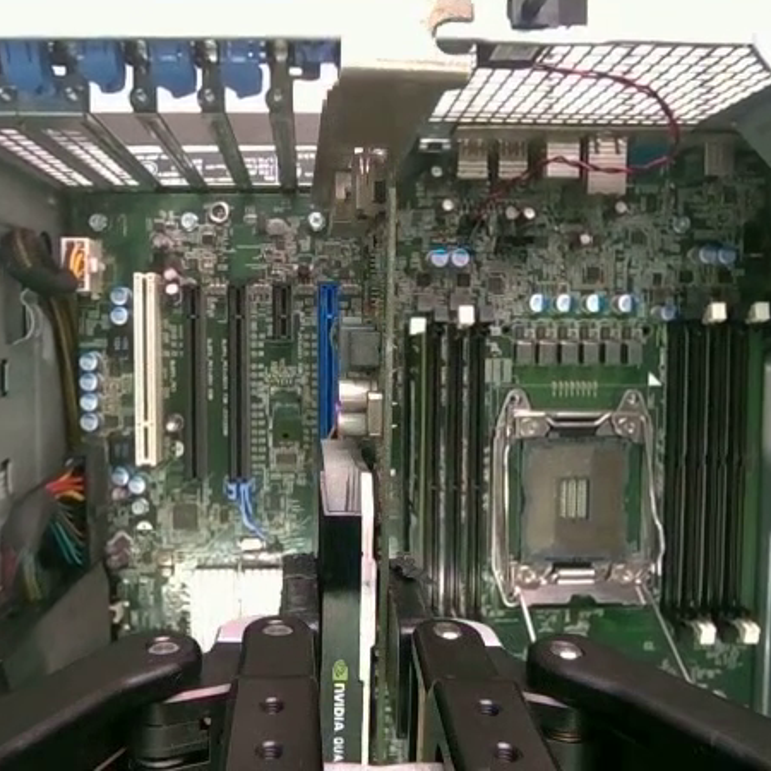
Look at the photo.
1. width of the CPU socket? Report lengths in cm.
7.9cm.
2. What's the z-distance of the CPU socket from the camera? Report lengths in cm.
31.7cm.
